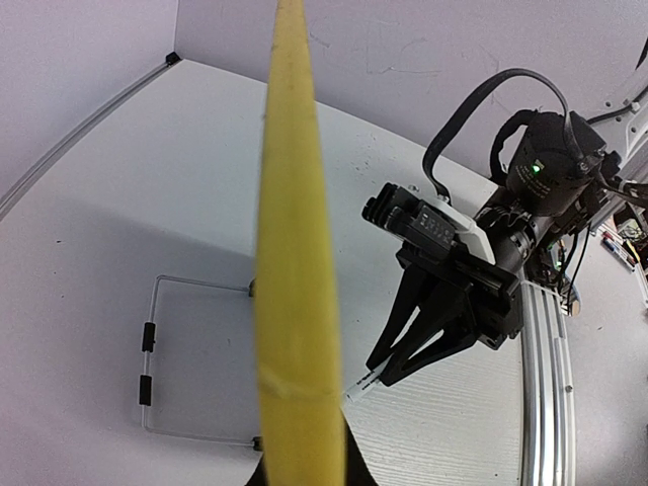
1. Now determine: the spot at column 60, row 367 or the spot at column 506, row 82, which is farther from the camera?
I'd go with the spot at column 506, row 82.
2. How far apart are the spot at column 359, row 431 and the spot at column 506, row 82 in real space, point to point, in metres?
roughly 0.612 m
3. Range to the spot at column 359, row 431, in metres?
0.297 m or so.
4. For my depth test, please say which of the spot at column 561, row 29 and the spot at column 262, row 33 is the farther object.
The spot at column 262, row 33.
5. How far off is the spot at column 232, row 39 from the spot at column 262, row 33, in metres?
Roughly 0.067 m.
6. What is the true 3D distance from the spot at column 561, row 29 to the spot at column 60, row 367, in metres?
That's roughly 0.851 m.
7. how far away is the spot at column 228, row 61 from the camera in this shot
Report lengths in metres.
I'd say 0.636 m.
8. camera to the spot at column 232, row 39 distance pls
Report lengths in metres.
Roughly 0.599 m.
